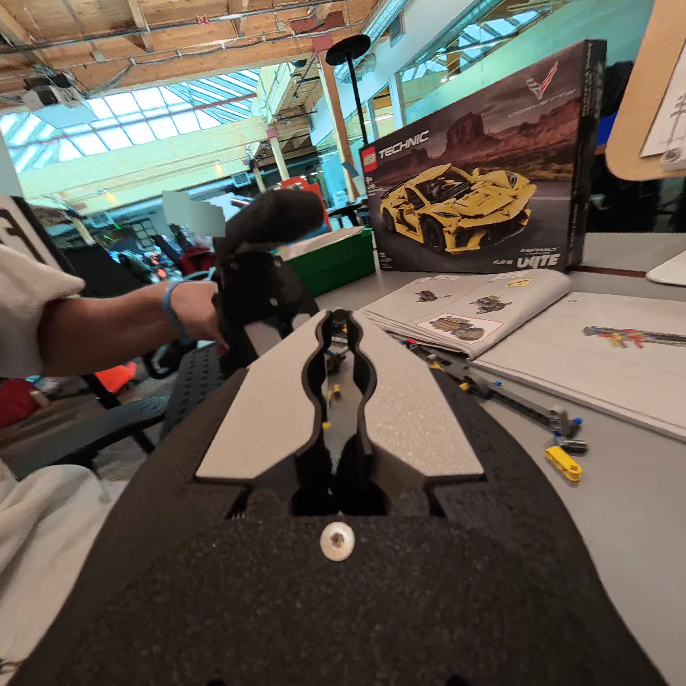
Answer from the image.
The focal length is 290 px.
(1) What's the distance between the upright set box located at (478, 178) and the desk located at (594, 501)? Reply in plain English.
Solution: The distance from the upright set box located at (478, 178) to the desk located at (594, 501) is 452 millimeters.
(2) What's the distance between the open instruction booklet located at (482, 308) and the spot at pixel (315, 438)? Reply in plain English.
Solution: The distance from the open instruction booklet located at (482, 308) to the spot at pixel (315, 438) is 367 millimeters.
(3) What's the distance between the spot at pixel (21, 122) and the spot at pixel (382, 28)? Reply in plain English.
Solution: The distance from the spot at pixel (21, 122) to the spot at pixel (382, 28) is 5308 millimeters.
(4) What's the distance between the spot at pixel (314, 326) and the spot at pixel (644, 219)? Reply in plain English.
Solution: The distance from the spot at pixel (314, 326) to the spot at pixel (644, 219) is 2471 millimeters.
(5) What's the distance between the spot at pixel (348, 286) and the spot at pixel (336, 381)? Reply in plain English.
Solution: The distance from the spot at pixel (348, 286) to the spot at pixel (336, 381) is 380 millimeters.
